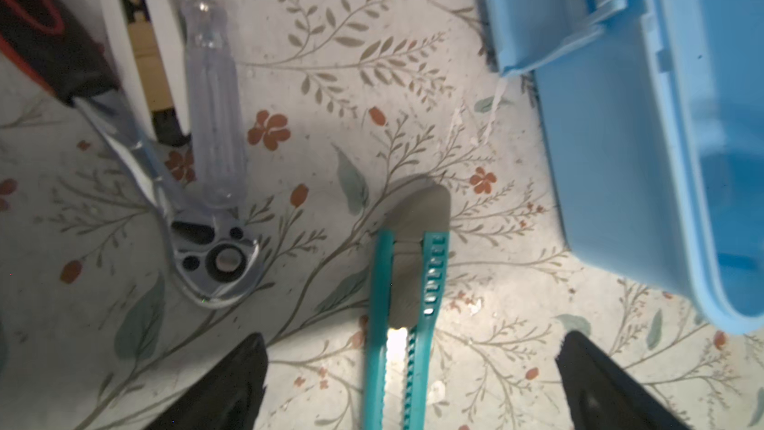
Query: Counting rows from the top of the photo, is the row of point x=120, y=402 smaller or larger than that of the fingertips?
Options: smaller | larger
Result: larger
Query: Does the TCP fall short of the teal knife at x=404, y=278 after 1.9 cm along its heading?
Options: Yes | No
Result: Yes
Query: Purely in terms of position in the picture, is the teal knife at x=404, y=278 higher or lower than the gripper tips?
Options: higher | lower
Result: higher
